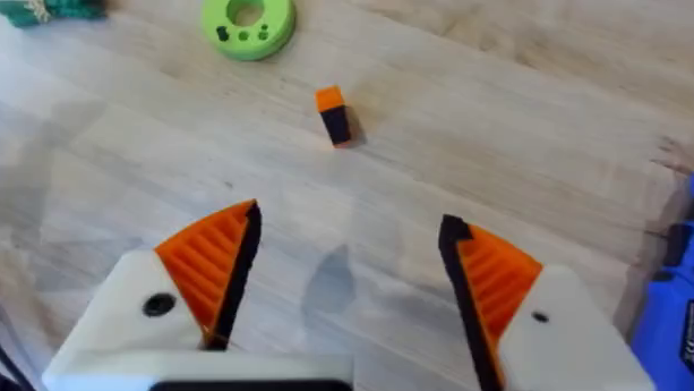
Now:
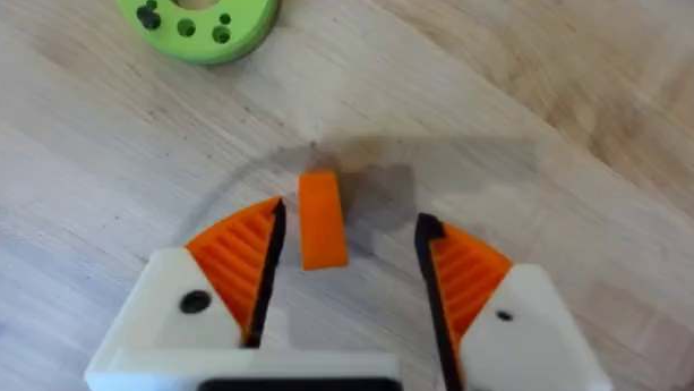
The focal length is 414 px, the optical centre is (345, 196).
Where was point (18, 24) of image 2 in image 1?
[150, 60]
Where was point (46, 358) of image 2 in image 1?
hidden
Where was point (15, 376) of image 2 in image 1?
hidden
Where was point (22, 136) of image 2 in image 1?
[152, 120]
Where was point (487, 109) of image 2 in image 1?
[437, 50]
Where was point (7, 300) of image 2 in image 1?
[143, 224]
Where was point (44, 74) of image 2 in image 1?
[164, 83]
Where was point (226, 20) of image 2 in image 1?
[265, 27]
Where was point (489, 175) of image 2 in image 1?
[449, 90]
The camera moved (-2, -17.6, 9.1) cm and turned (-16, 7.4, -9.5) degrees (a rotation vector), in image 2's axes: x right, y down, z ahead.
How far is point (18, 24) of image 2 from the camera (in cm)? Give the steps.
Match in image 1: (150, 60)
Lens distortion: small
With the camera's turn undone = (150, 60) rotated by (16, -7.4, 9.5) degrees = (82, -149)
Parallax in y = -149 − 24 = -173 px
Pixels from centre = -149 − 196 = -345 px
Depth = (focal length × move down − pixels from centre × move ahead) / parallax = (414 × (-17.6) − (-345) × 9.1) / (-173) = (-7286.4 − (-3139.5)) / (-173) = -4146.9 / (-173) = 24.0 cm
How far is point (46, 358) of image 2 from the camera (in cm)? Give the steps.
Match in image 1: hidden, so can't triangulate
Depth ≈ 25.9 cm
